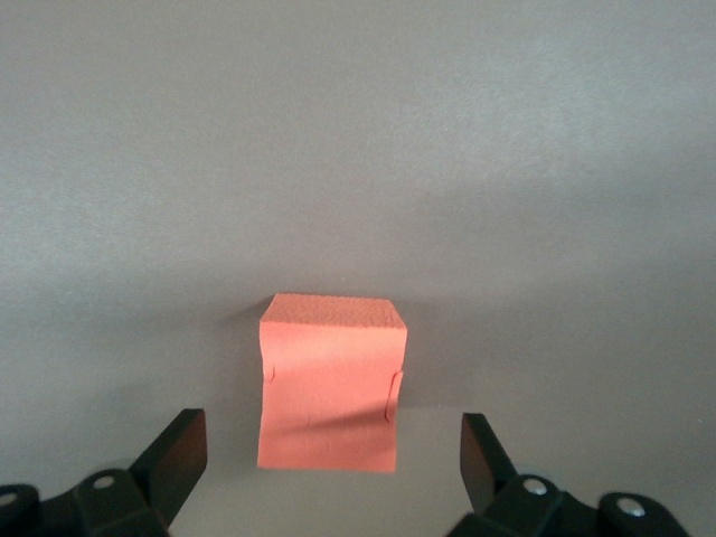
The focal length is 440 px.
How far back is pixel (307, 34) relative to the orange block at (331, 379), as seen by the camera (cm)?
Answer: 3.4 cm
Is pixel (453, 495) more distant from the camera than 10 cm? Reply YES or NO.
Answer: YES
So how far away from us is pixel (282, 203) in this picture (cm)?
Answer: 21.7 cm
Distance, the orange block at (331, 379) to pixel (363, 78) (cm)?
Answer: 14.2 cm
i need the depth for pixel (422, 149)
(in cm)
Answer: 21.6 cm
